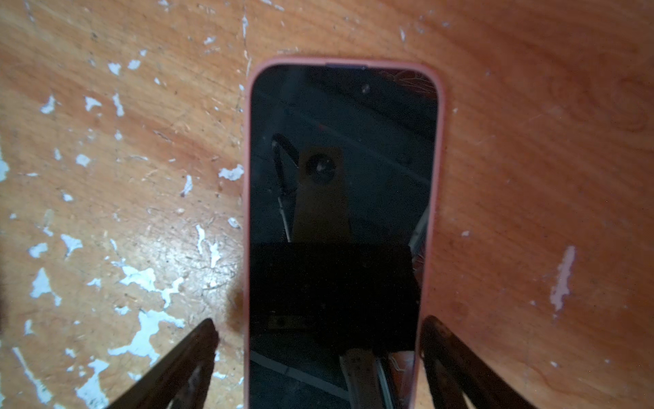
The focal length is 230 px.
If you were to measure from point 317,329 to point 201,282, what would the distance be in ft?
0.182

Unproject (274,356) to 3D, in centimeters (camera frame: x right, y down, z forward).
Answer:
(-1.9, 6.4, 9.9)

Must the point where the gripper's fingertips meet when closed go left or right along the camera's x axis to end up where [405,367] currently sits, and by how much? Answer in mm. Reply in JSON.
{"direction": "right", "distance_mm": 39}

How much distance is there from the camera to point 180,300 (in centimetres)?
10.5

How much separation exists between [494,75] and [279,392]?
0.514 ft

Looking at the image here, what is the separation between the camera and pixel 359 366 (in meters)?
0.099

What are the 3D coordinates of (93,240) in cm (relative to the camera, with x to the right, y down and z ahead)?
(-10.1, 1.8, 10.2)

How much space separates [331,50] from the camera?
9.4cm

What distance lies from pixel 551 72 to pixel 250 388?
0.591 feet

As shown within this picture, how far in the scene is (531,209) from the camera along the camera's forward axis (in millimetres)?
101

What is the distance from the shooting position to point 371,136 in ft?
0.303

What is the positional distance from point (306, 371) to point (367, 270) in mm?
49

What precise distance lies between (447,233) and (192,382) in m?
0.113

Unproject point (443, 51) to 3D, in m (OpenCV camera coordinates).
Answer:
(0.051, -0.056, 0.094)

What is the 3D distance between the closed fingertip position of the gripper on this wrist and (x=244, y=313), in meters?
0.033

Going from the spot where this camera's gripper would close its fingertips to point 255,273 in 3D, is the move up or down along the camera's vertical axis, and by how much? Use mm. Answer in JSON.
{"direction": "up", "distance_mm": 21}

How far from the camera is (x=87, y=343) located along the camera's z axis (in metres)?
0.107

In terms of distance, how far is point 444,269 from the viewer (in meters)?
0.104

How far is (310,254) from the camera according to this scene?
96mm

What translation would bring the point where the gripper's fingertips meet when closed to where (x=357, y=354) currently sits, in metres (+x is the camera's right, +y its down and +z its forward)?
(0.017, 0.012, 0.004)

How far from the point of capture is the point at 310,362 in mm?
99
